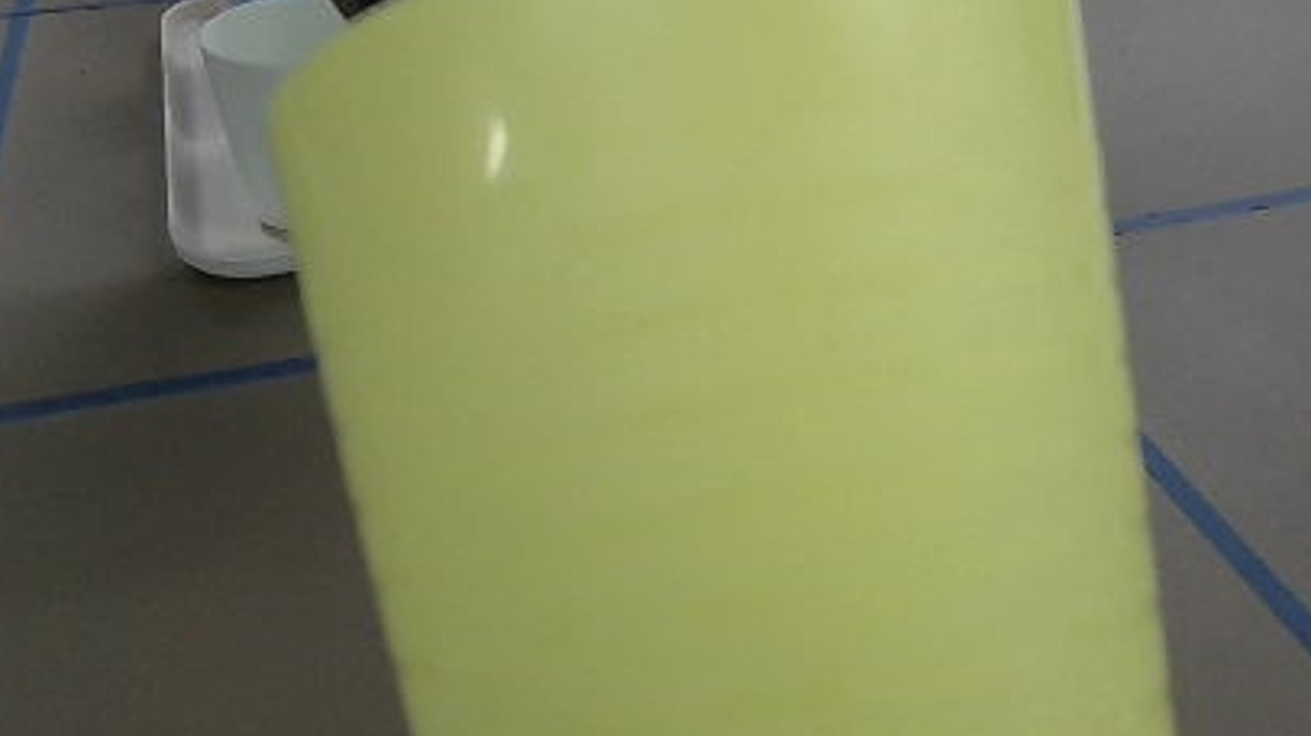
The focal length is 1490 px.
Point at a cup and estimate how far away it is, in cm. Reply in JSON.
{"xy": [705, 224], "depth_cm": 11.9}
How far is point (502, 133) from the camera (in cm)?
12.1
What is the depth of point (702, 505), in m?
0.119
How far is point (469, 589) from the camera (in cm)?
12.7
